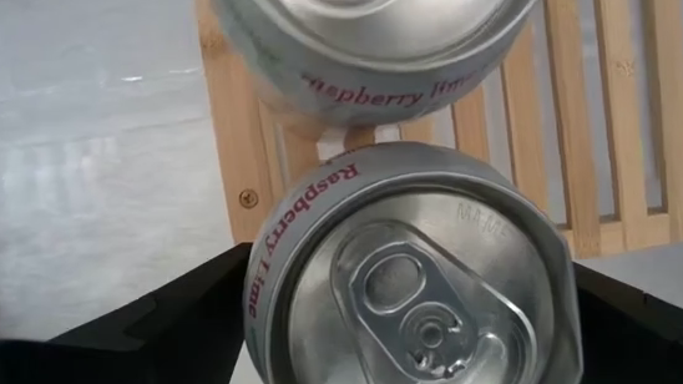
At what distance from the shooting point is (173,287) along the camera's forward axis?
0.078 metres

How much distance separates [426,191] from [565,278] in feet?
0.096

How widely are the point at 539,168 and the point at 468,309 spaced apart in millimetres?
150

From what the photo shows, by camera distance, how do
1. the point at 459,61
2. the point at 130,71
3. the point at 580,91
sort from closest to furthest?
the point at 459,61
the point at 580,91
the point at 130,71

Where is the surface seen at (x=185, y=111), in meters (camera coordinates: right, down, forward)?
(-0.131, -0.067, 0.336)

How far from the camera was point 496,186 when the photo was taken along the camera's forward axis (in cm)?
7.0

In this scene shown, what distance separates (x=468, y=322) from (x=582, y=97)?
17.2 cm

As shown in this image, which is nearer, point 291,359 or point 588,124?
point 291,359

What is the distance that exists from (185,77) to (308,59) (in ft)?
1.008

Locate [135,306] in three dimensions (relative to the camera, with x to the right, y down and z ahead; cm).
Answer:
(-3.6, 2.0, 7.1)

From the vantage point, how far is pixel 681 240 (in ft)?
0.677

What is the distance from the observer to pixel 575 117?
195mm

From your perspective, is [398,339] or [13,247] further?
[13,247]

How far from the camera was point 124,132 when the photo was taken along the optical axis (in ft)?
1.091

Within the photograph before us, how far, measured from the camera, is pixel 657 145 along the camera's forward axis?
0.202 meters

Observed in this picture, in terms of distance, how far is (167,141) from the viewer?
0.337 m

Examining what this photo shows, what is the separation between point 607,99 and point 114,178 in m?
0.351

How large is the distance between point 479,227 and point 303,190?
0.112 ft

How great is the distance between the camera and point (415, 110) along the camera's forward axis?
75 mm

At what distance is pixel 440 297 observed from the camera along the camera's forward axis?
6.9 cm

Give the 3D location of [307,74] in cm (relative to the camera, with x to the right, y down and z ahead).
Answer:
(-0.6, -1.9, 6.6)

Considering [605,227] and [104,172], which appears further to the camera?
[104,172]

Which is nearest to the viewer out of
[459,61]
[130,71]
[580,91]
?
[459,61]
